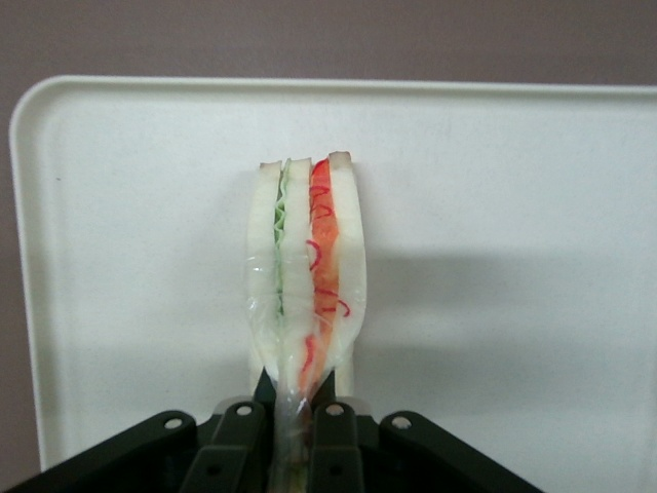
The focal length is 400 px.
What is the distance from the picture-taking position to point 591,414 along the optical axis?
239 mm

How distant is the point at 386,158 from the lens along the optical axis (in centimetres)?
21.8

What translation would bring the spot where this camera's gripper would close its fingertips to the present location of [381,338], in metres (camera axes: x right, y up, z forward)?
(0.041, 0.002, 0.069)

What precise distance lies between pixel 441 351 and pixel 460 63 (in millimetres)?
161

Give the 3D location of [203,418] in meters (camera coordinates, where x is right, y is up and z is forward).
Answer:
(-0.078, -0.101, 0.241)

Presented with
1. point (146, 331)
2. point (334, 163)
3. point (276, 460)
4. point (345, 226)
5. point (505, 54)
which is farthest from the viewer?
point (146, 331)

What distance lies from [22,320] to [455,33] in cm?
29.6

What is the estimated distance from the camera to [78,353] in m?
0.236

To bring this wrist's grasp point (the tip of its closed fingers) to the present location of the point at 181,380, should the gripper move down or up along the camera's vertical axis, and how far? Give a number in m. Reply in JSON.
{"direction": "down", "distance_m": 0.025}

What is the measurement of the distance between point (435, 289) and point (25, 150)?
24.1 centimetres

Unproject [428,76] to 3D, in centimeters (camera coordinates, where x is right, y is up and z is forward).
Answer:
(5.2, 9.4, 21.3)

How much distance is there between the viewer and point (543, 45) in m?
0.210

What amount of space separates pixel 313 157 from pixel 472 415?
0.587 feet

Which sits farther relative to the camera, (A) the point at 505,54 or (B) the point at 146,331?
(B) the point at 146,331

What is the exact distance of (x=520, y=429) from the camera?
0.788 feet

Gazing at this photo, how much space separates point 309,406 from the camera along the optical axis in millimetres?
127

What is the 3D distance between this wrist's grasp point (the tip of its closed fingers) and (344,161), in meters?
0.097

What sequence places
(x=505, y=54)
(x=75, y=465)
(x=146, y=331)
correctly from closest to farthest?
(x=75, y=465) < (x=505, y=54) < (x=146, y=331)

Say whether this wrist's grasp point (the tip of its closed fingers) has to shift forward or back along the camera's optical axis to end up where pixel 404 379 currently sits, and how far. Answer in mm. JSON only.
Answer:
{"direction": "forward", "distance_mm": 73}

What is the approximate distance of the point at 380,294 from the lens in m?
0.229

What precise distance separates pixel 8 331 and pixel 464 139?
28.7 centimetres

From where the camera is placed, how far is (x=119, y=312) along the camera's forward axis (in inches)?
9.13

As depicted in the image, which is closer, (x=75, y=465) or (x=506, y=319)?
(x=75, y=465)

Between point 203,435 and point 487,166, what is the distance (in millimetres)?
190

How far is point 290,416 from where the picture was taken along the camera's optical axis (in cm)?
12.7

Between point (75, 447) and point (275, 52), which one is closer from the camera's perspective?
point (275, 52)

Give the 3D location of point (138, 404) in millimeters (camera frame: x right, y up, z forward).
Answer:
(-117, -92, 240)
